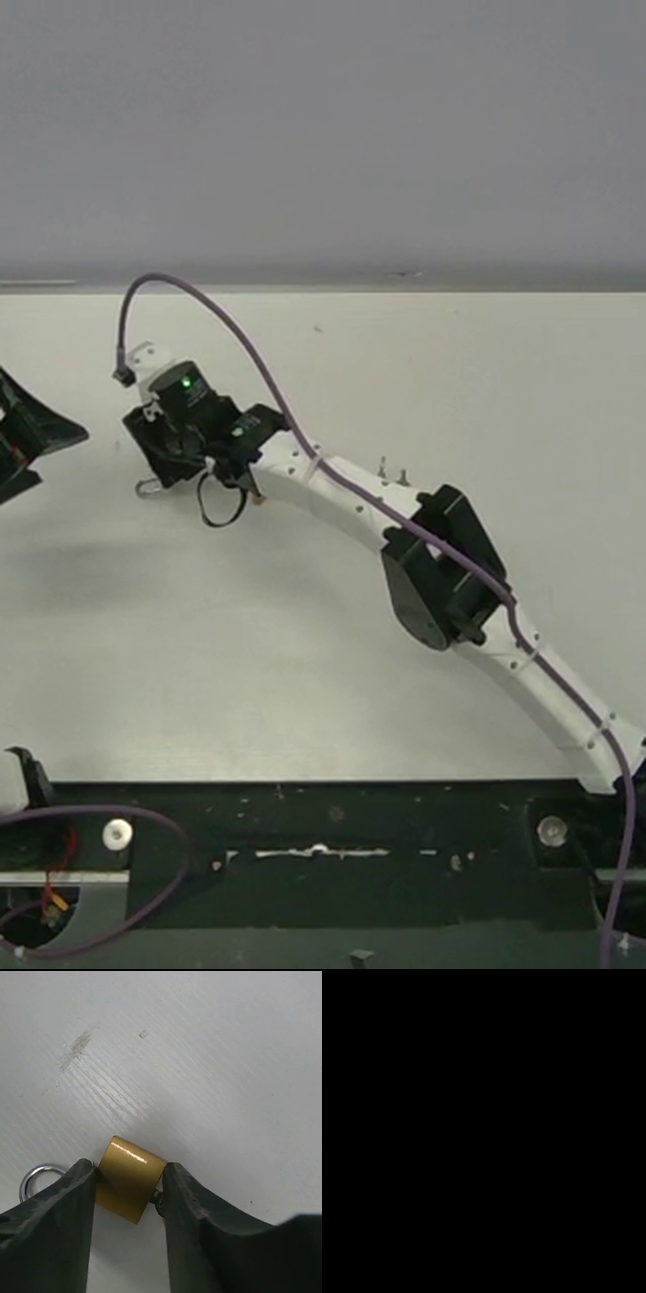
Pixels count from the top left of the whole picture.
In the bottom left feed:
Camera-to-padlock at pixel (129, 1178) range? ~0.140 m
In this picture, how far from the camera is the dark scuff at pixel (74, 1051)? ~0.160 m
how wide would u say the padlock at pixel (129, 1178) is ~0.030 m
